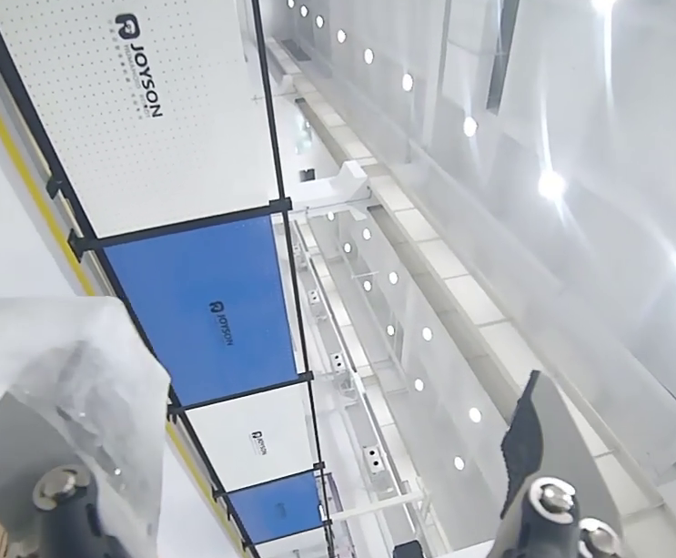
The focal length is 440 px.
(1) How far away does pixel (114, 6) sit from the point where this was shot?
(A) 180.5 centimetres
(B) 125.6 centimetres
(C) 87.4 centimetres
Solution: A
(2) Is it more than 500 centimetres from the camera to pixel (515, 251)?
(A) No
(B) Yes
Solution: B
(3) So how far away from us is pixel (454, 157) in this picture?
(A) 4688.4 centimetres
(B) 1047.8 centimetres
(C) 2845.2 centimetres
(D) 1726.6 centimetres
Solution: B
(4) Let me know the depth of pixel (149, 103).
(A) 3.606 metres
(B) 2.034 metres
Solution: B
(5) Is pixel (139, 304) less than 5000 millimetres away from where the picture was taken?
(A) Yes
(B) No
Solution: A
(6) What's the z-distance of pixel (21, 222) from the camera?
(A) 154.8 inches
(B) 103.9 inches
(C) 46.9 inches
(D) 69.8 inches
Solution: D
